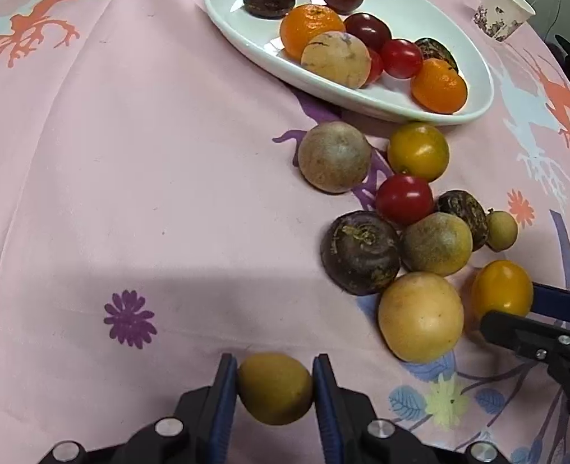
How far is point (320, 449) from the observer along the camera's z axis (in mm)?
136

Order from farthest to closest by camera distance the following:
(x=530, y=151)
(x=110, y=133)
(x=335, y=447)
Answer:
(x=530, y=151)
(x=110, y=133)
(x=335, y=447)

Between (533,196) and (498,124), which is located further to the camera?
(498,124)

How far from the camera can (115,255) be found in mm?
153

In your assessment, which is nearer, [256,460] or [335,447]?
[335,447]

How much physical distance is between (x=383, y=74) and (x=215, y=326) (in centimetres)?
22.3

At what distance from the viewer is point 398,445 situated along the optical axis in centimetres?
6.6

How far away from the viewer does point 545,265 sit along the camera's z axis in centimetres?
22.0

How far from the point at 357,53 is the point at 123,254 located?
0.559ft

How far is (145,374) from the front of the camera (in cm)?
13.4

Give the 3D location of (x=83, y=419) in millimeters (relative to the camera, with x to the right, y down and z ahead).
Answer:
(-90, 81, 118)

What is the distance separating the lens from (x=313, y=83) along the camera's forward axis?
186 mm

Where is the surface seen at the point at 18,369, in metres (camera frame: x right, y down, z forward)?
(-0.126, 0.060, 0.117)

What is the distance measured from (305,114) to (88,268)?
15.2cm

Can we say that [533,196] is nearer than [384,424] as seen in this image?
No

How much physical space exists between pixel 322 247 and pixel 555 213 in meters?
0.246

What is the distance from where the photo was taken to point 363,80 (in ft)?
0.645

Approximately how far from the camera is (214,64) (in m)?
0.219

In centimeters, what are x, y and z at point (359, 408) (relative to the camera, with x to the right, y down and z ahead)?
(2.1, 4.8, 8.5)

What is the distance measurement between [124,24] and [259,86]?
0.135 meters

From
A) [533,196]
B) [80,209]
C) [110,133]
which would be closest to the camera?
[80,209]

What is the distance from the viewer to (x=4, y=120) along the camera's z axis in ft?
0.539

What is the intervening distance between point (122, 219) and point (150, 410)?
0.094 m
